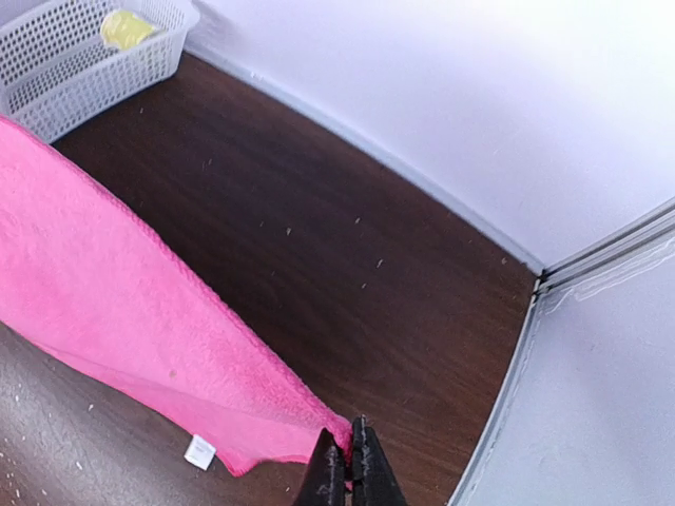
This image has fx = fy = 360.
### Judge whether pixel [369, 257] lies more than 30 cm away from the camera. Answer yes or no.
yes

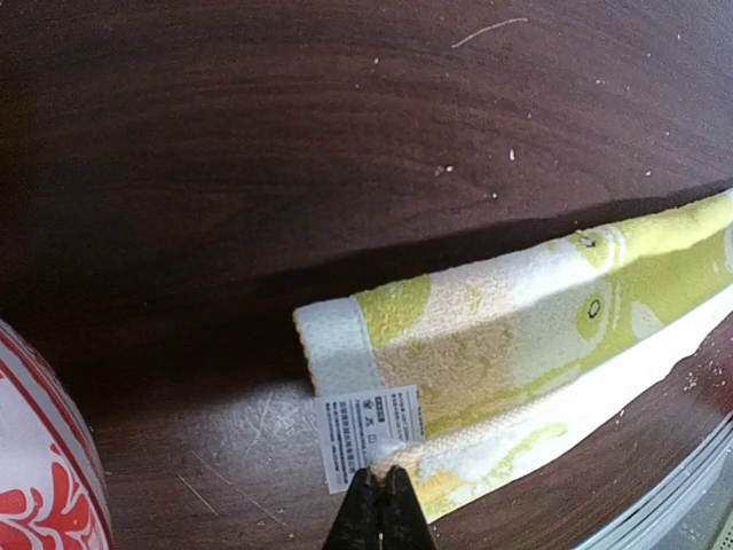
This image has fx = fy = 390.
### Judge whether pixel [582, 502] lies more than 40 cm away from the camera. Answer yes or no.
no

